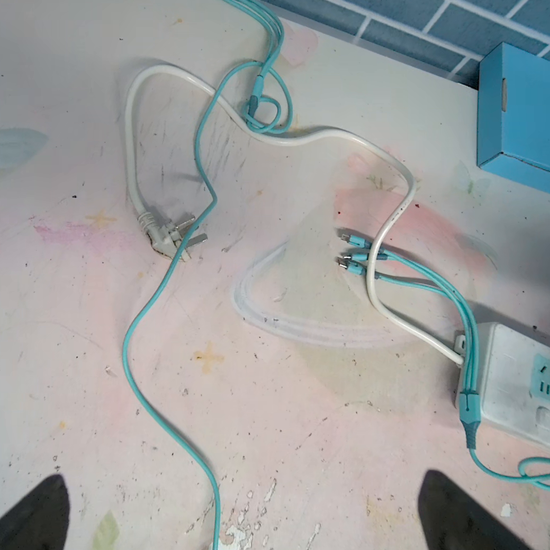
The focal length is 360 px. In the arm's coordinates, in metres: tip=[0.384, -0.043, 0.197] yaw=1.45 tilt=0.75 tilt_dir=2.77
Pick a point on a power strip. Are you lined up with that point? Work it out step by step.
Power strip: pixel (531, 381)
Spot straight below the gripper: (189, 410)
Gap right in the image ≈ 0.279 m
Gap up in the image ≈ 0.018 m
Image right, in the arm's axes = (cos(yaw), sin(yaw)) = (cos(1.45), sin(1.45)) = (0.121, 0.993)
Image up, in the arm's axes = (-sin(yaw), cos(yaw)) = (-0.993, 0.121)
Move = gap right × image right + gap up × image up = 0.279 × (0.121, 0.993) + 0.018 × (-0.993, 0.121) = (0.016, 0.279) m
Goal = tip + move = (0.384, -0.043) + (0.016, 0.279) = (0.400, 0.236) m
Distance to move = √(0.016² + 0.279²) = 0.279 m
Lined up (within 0.02 m)? 0.279 ≥ 0.02, so no
